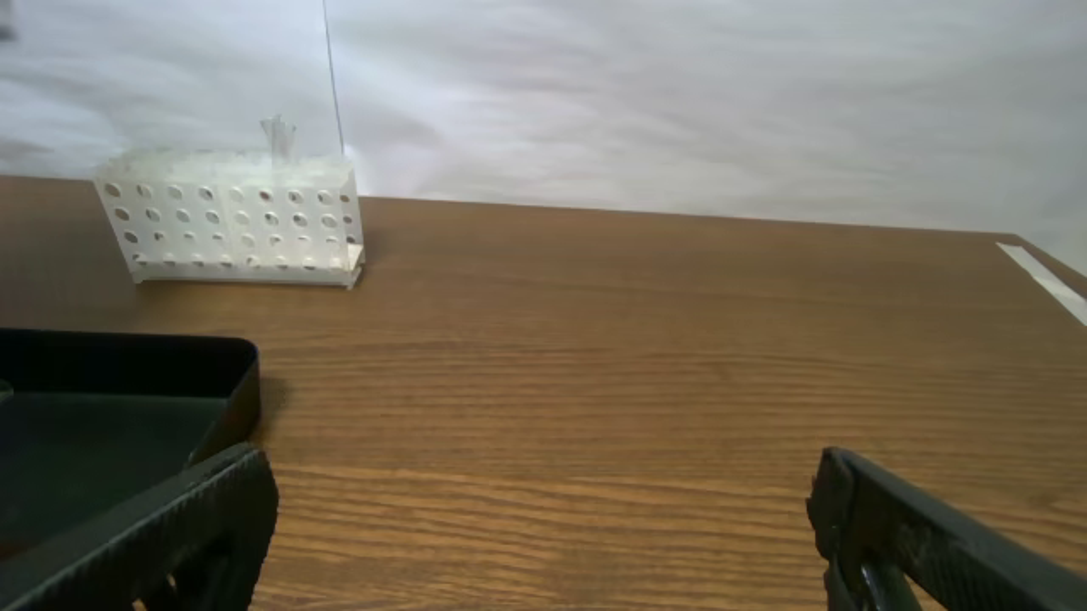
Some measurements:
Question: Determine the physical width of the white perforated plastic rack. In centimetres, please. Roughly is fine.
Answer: Approximately 10 centimeters.

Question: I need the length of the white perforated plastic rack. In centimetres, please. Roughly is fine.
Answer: Approximately 20 centimeters.

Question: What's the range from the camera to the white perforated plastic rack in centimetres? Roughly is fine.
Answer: Approximately 43 centimeters.

